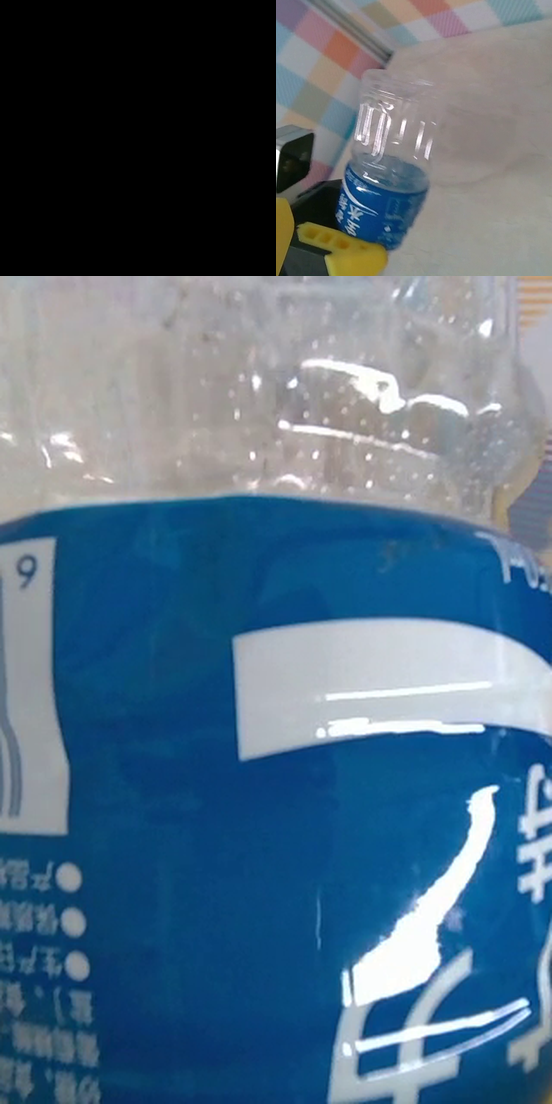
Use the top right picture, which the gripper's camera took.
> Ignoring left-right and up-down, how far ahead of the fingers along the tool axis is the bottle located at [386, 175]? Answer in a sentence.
For the fingertips to be even with the bottle located at [386, 175], the arm must advance 8.4 cm.
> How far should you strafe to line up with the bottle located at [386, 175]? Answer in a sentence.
Seen from the wrist camera, the bottle located at [386, 175] is offset from the fingertips by 3.1 cm to the left.
